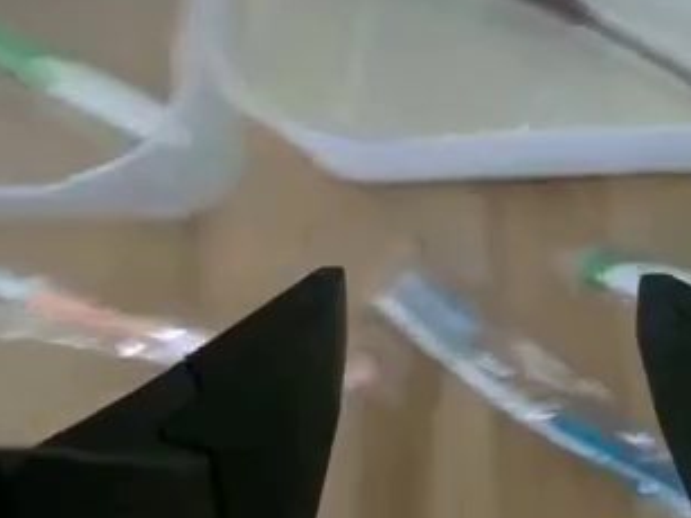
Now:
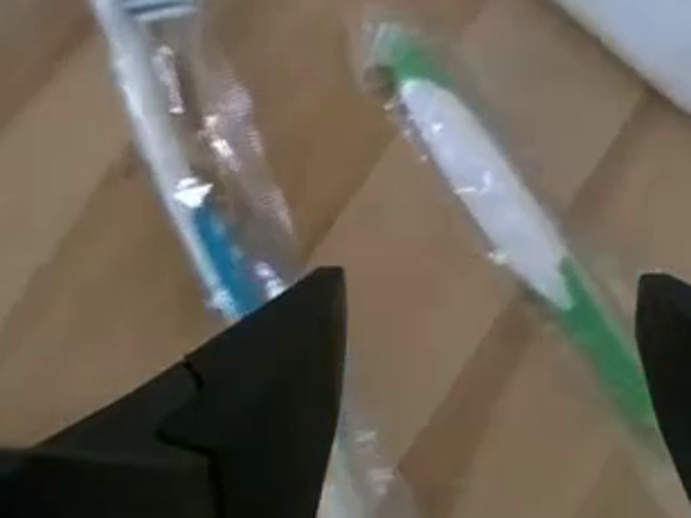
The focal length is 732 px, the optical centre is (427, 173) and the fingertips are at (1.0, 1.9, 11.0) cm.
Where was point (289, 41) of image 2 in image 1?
[530, 299]
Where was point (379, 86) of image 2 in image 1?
[591, 287]
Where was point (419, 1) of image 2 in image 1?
[577, 227]
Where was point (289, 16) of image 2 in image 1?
[523, 288]
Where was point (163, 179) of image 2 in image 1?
[520, 413]
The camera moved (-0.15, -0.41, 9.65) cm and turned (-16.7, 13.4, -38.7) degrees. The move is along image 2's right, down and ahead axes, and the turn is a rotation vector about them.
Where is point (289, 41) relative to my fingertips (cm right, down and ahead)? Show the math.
Same point in image 1: (530, 299)
Lens distortion: small
Corrected for the turn = (530, 299) rotated by (16.7, -13.4, 38.7) degrees = (339, 79)
Parallax in x = 339 − 289 = 50 px
Pixels from centre = 339 − 427 = -88 px
Depth = (focal length × move right − pixels from centre × move ahead) ÷ parallax = (732 × (-0.15) − (-88) × 9.65) ÷ 50 = (-109.8 − (-849.2)) ÷ 50 = 739.4 ÷ 50 = 14.8 cm
Right of the camera = (x − centre x) × depth ÷ focal length = (289 − 427) × 14.8 ÷ 732 = -2.8 cm
Down from the camera = (y − centre y) × depth ÷ focal length = (41 − 173) × 14.8 ÷ 732 = -2.7 cm
Offset = (right, down, depth) − fingertips = (-2.8, -2.7, 14.8) − (1.0, 1.9, 11.0) = (-3.8, -4.6, 3.8) cm
Between the fingers? no
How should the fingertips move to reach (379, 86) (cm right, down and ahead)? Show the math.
Same point in image 1: (591, 287)
Lens distortion: small
Corrected for the turn = (591, 287) rotated by (16.7, -13.4, 38.7) degrees = (393, 107)
Parallax in y = 107 − 86 = 21 px
Pixels from centre = 107 − 173 = -66 px
Depth = (focal length × move down − pixels from centre × move ahead) ÷ parallax = (732 × (-0.41) − (-66) × 9.65) ÷ 21 = (-300.12 − (-636.9)) ÷ 21 = 336.78 ÷ 21 = 16.0 cm
Right of the camera = (x − centre x) × depth ÷ focal length = (379 − 427) × 16.0 ÷ 732 = -1.0 cm
Down from the camera = (y − centre y) × depth ÷ focal length = (86 − 173) × 16.0 ÷ 732 = -1.9 cm
Offset = (right, down, depth) − fingertips = (-1.0, -1.9, 16.0) − (1.0, 1.9, 11.0) = (-2.0, -3.8, 5.0) cm
Between the fingers? no
